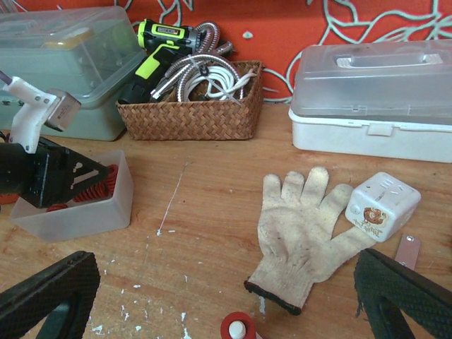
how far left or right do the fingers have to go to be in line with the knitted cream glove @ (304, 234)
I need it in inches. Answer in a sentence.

The arm's lateral step to align the jaws with the knitted cream glove @ (304, 234) is 3.9 inches right.

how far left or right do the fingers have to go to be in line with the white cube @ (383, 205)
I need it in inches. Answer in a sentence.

The arm's lateral step to align the jaws with the white cube @ (383, 205) is 7.0 inches right.

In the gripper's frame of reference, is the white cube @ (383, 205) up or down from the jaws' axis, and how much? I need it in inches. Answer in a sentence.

In gripper coordinates, the vertical correction needed to align with the white cube @ (383, 205) is 4.1 inches down.

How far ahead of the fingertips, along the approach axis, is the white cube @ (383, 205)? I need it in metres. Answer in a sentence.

Measured along the approach axis, the fingertips are short of the white cube @ (383, 205) by 0.189 metres.

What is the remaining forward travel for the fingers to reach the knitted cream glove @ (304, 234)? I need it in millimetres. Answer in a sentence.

Looking down the gripper's axis, the fingertips are behind the knitted cream glove @ (304, 234) by 210 millimetres.

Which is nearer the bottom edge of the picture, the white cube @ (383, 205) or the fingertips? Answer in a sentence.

The fingertips are closer to the bottom edge than the white cube @ (383, 205).

